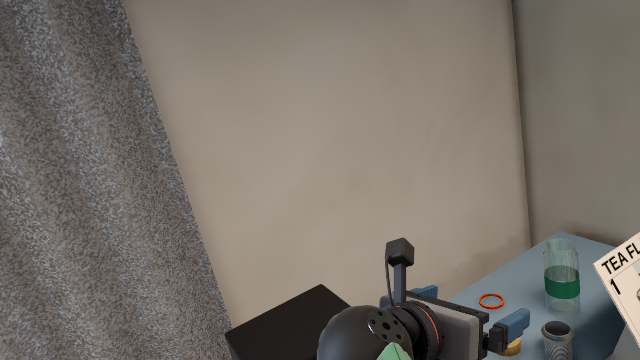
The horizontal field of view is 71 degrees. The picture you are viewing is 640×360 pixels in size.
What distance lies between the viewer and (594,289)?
3.254 ft

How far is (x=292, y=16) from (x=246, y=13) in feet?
0.314

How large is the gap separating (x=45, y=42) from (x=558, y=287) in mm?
1004

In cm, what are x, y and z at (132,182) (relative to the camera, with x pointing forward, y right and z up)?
(70.9, -29.8, -0.4)

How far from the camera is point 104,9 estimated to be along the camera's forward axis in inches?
26.95

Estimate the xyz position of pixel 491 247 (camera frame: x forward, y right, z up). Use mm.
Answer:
(1308, 504, -198)

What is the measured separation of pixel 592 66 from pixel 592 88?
52 millimetres

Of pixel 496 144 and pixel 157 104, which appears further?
pixel 496 144

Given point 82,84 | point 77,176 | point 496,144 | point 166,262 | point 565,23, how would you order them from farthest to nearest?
point 496,144, point 565,23, point 166,262, point 77,176, point 82,84

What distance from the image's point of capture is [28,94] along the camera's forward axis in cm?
64.2

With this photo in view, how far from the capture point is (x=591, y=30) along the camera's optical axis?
40.31 inches

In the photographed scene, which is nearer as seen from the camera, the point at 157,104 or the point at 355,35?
the point at 157,104

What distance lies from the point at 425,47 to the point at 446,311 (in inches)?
29.79

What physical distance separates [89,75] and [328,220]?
56.2 cm

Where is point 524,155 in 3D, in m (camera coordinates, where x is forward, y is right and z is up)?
(1.302, 0.598, 0.072)

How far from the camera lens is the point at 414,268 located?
1.170 m

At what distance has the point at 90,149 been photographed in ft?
2.210

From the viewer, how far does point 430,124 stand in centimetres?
110.9

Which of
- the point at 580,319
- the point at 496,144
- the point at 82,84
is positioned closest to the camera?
the point at 82,84

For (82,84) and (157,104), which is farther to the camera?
(157,104)

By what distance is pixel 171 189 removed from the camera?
2.569ft

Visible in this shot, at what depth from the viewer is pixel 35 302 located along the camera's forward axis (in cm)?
69.9

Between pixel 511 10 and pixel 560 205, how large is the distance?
55.3 cm
